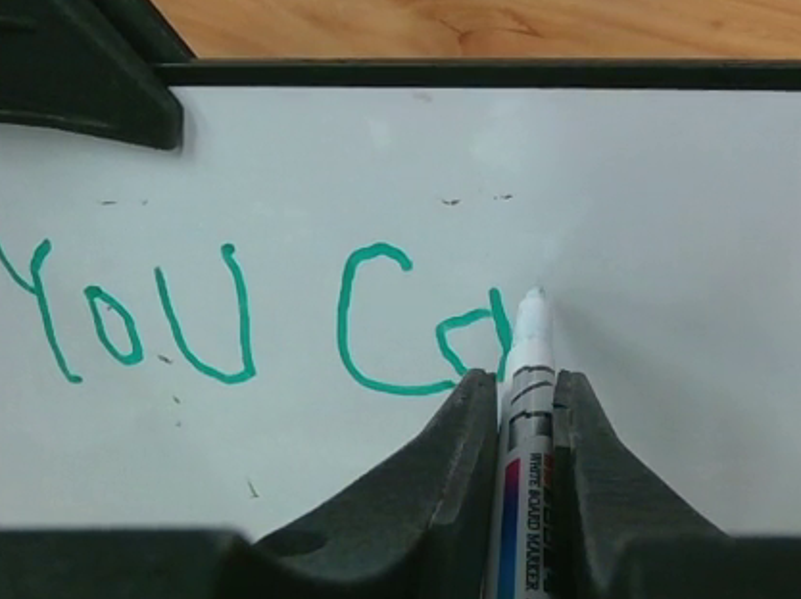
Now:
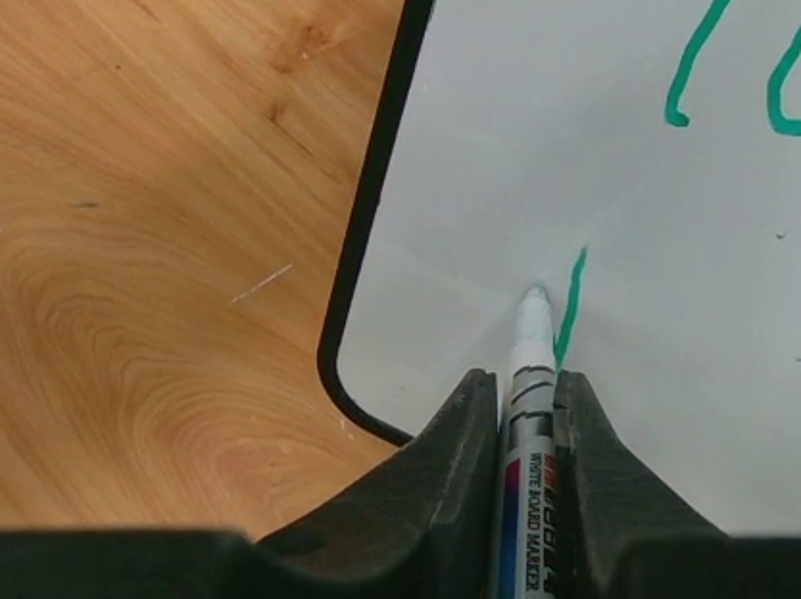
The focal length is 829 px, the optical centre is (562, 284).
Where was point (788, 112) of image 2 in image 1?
[122, 351]
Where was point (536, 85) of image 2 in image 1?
out of view
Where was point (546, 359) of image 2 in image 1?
hidden
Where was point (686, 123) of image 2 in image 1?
[81, 379]
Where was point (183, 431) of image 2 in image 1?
out of view
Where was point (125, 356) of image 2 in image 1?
out of view
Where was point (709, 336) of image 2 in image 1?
[195, 502]
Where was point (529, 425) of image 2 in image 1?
on the gripper
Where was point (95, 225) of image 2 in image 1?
out of view
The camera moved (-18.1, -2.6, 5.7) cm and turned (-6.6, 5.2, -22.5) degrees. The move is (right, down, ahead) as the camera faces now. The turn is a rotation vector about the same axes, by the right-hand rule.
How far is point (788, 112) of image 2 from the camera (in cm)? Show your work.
Match in image 1: (122, 351)
Lens distortion: small
Without the rotation = (122, 351) rotated by (6.6, -5.2, 22.5) degrees = (45, 59)
Disparity in x = 45 − 788 = -743 px
Pixels from centre = 45 − 562 = -517 px
Depth = (focal length × move right − pixels from centre × move ahead) ÷ disparity = (829 × (-18.1) − (-517) × 5.7) ÷ (-743) = (-15004.9 − (-2946.9)) ÷ (-743) = -12058 ÷ (-743) = 16.2 cm
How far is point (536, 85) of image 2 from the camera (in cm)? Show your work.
Match in image 1: out of view, so can't triangulate
Estimated depth ≈ 17.2 cm
